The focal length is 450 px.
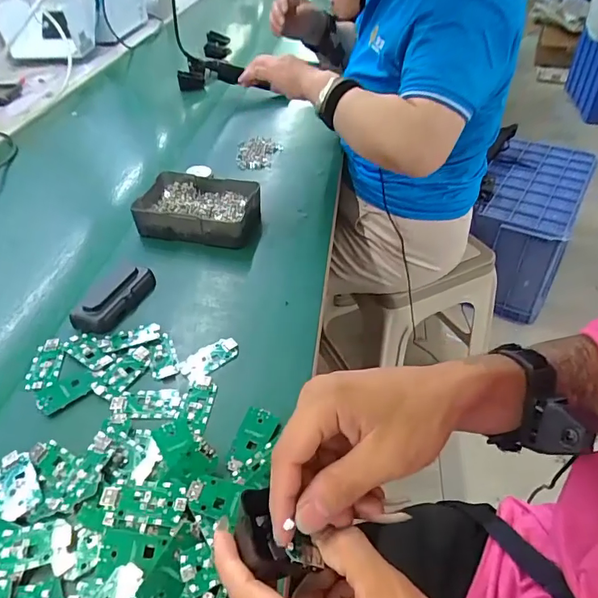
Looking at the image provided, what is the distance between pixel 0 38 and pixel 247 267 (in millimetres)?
1241

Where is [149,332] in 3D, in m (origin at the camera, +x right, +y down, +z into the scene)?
(-0.167, 0.037, 0.498)

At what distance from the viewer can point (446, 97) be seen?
23.15 inches

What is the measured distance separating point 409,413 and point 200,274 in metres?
0.40

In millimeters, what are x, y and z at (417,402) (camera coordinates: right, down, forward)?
(66, 58, 248)

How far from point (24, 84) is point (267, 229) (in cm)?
97.4

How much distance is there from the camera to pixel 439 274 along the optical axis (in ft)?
2.91

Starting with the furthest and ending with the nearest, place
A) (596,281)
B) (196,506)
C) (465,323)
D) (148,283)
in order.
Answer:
1. (596,281)
2. (465,323)
3. (148,283)
4. (196,506)

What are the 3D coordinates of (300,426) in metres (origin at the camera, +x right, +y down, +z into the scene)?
(0.001, 0.068, 0.238)

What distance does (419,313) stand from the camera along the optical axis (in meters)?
0.96

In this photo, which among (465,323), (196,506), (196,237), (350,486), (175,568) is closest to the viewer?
(350,486)

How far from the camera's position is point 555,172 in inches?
59.28

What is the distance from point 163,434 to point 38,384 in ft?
0.51

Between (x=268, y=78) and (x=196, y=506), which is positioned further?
(x=268, y=78)

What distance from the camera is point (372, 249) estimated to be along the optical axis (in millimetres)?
845

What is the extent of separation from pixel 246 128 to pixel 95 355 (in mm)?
639

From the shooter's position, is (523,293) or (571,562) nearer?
(571,562)

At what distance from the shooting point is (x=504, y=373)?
295 mm

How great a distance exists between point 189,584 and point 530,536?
331mm

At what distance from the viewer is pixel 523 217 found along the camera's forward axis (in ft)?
4.35

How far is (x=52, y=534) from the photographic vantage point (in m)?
0.34

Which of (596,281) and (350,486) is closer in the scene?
(350,486)

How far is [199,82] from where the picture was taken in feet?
3.73
